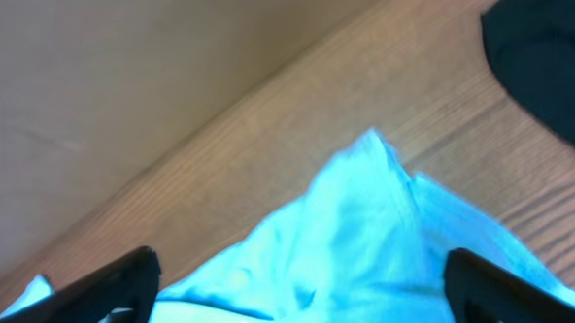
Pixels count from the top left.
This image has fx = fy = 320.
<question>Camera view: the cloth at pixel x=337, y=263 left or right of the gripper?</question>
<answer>Right!</answer>
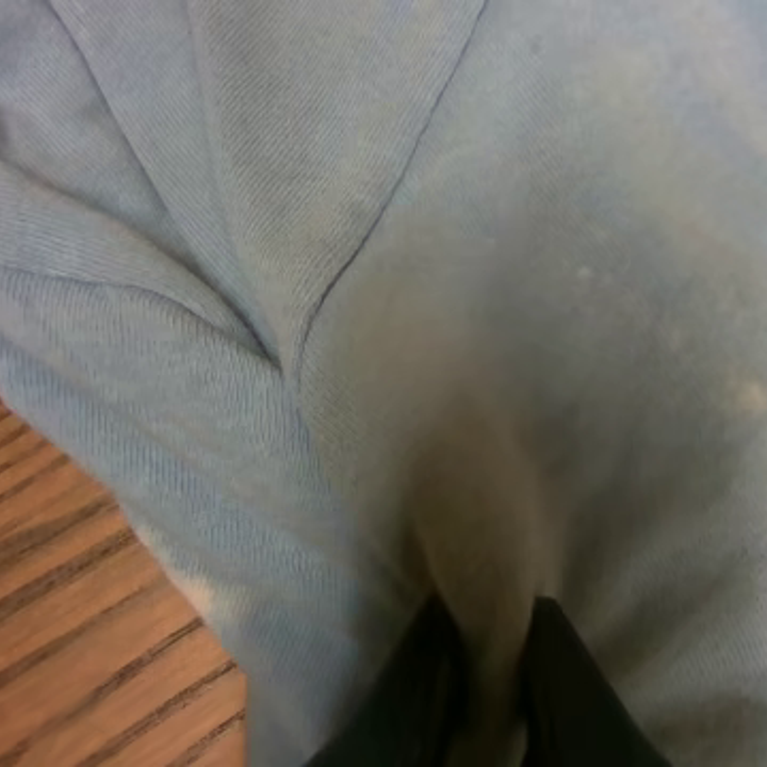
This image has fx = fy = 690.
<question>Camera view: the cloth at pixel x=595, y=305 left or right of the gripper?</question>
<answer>Right!</answer>
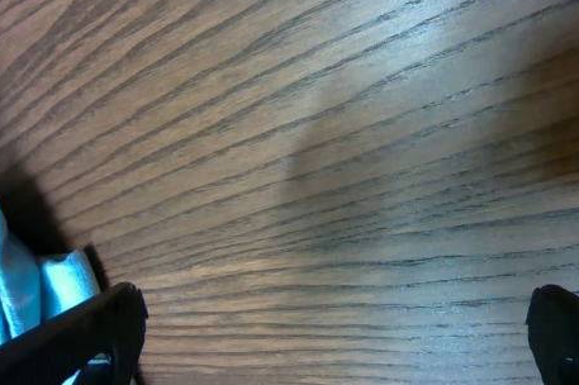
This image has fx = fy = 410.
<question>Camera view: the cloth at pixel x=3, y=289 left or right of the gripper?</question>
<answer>Left!</answer>
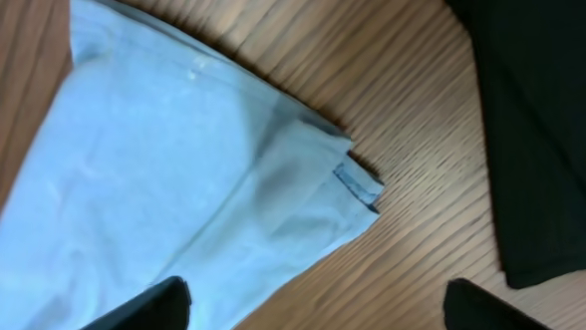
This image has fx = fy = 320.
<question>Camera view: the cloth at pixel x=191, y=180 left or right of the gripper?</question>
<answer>Left!</answer>
